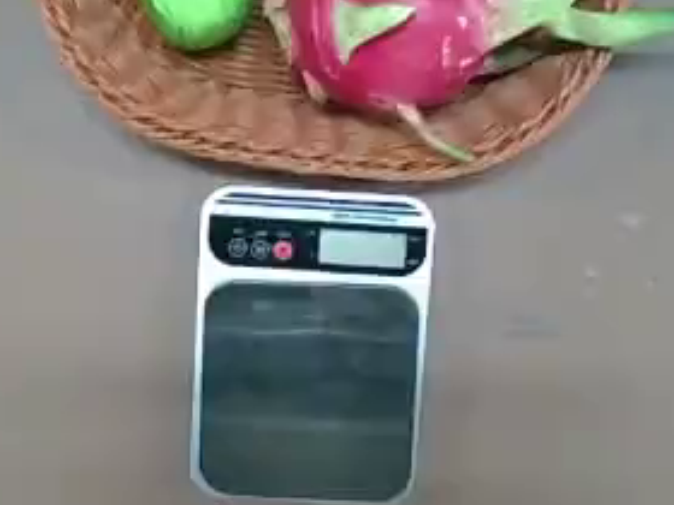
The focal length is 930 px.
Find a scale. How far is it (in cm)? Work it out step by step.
Location: (314, 277)
Endpoints: (302, 498), (319, 191)
Size in pixels = √((319 - 302)² + (498 - 191)²) = 307 px
Physical size ≈ 20.1 cm
Depth = focal length · physical size / size in pixels = 930 · 20.1 / 307 = 60.9 cm
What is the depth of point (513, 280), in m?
0.610
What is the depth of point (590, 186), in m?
0.600
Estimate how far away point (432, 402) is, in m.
0.622
